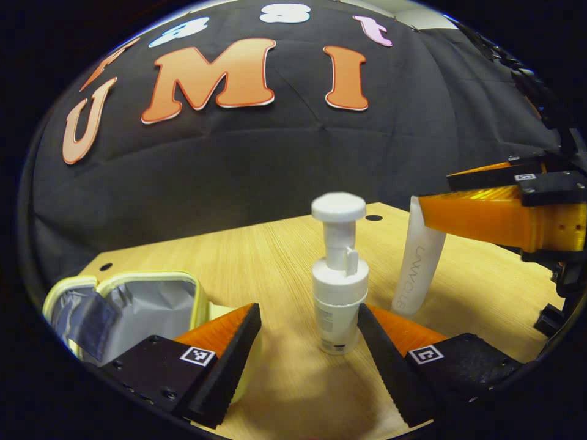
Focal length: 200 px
**Question:** I'm wondering how far the upright pump bottle at (338, 275) is from the spot at pixel (311, 290). Use m. No need to be exact. Tell me briefly.
**Answer:** Approximately 0.21m.

**Question:** Assess if the upright pump bottle at (338, 275) is at a larger distance from the camera than the spot at pixel (262, 350). (Y/N)
**Answer:** N

**Question:** I'd like the distance from the camera to the spot at pixel (311, 290). Use m. No need to be exact. Answer in a sentence.
**Answer:** The spot at pixel (311, 290) sits about 0.31m away.

**Question:** Who is nearer to the camera, the spot at pixel (370, 263) or the spot at pixel (263, 305)? Answer in a sentence.
**Answer:** The spot at pixel (263, 305) is the nearer one.

**Question:** From the camera, how far is the spot at pixel (266, 180)? Use m. No need to be exact. Tell me briefly.
**Answer:** Approximately 0.58m.

**Question:** Find the depth of the spot at pixel (355, 162). Use m. No need to be exact. Tell me briefly.
**Answer:** 0.62m, roughly.

**Question:** Find the distance between the spot at pixel (220, 93) and the camera. Use m. No need to be exact. Tell me briefly.
**Answer:** Depth: 0.41m.

